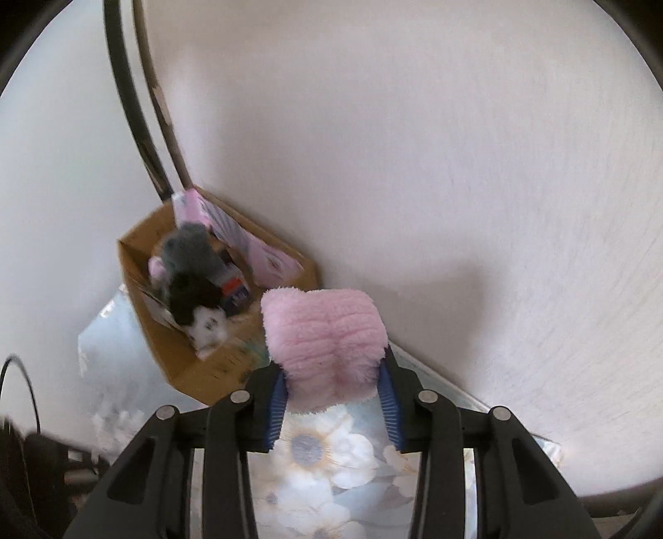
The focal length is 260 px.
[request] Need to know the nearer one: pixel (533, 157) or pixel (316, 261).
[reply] pixel (533, 157)
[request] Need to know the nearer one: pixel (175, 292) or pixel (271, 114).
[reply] pixel (271, 114)
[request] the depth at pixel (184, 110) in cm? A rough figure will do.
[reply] 24 cm
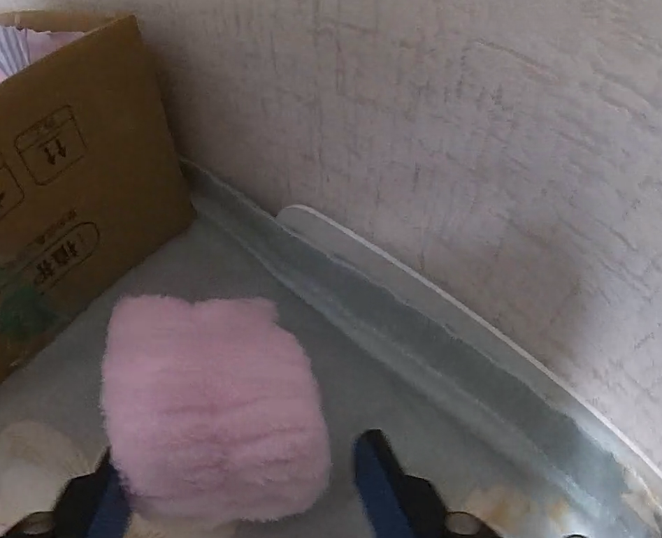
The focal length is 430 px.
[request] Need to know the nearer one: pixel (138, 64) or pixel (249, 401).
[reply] pixel (249, 401)
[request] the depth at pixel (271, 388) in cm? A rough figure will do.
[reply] 10 cm
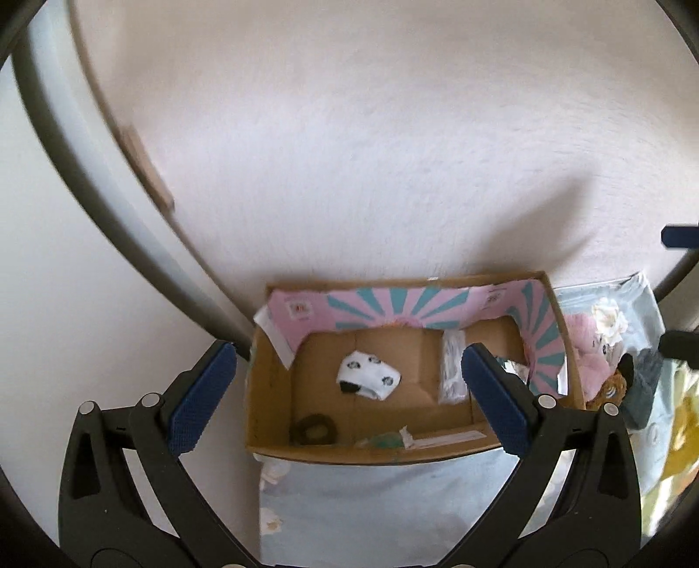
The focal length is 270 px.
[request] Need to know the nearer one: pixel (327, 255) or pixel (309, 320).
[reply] pixel (327, 255)
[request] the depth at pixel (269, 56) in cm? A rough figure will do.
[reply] 10 cm
